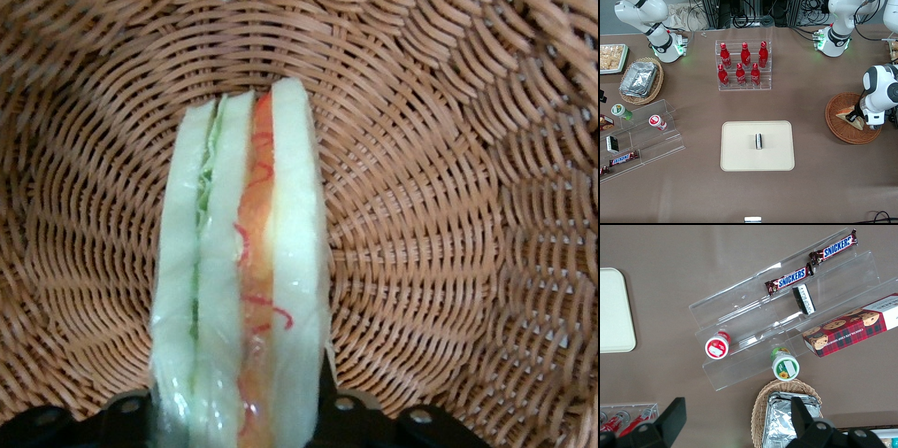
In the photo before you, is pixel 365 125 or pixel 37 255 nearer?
pixel 365 125

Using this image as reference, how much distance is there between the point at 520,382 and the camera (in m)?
0.181

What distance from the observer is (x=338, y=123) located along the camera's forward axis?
0.180 m

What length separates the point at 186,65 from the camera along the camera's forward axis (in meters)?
0.182

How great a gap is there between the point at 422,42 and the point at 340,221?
0.075 meters

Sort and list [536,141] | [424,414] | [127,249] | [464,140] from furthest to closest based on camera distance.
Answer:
[127,249] → [464,140] → [536,141] → [424,414]

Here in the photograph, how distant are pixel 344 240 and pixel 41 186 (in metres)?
0.137

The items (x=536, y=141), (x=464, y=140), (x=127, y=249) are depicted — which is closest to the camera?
(x=536, y=141)

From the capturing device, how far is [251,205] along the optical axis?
0.436 feet

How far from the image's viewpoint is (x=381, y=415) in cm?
11.4

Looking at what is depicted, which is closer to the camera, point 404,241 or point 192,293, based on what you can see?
point 192,293

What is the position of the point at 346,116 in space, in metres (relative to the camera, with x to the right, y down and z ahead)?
(0.019, -0.043, 0.179)

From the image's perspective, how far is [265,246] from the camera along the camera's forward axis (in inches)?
4.99

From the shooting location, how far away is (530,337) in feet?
0.584

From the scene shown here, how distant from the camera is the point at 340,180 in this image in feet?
0.602

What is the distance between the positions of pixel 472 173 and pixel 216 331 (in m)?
0.122

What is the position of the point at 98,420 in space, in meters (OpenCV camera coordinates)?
(-0.050, 0.050, 0.111)

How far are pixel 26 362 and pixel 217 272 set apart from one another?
149mm

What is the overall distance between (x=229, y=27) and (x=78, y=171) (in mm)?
91

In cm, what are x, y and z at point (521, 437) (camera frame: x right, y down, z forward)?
(8.8, 8.4, 17.4)

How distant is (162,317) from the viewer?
0.408ft

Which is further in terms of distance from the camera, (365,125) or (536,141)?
(365,125)

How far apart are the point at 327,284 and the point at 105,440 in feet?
0.248
